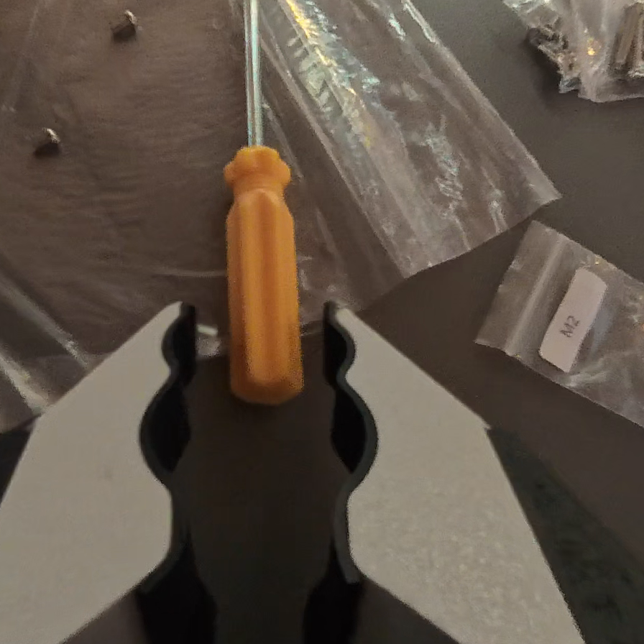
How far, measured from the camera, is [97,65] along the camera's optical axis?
0.576 ft

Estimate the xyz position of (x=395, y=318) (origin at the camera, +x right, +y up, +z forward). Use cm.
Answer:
(1.9, -0.1, 16.2)

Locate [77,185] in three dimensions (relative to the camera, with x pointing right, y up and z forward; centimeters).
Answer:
(-7.0, 3.7, 16.0)

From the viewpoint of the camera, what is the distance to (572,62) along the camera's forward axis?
0.199 m

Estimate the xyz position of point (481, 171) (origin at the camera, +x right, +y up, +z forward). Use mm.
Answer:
(46, 43, 183)

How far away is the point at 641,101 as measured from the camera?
20.2cm

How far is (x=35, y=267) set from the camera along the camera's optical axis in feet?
0.492

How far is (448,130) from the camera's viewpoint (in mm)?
187

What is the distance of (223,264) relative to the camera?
159 mm

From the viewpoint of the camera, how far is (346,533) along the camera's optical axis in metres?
0.075

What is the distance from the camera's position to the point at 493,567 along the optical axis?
0.234 feet

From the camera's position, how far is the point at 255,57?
7.17 inches
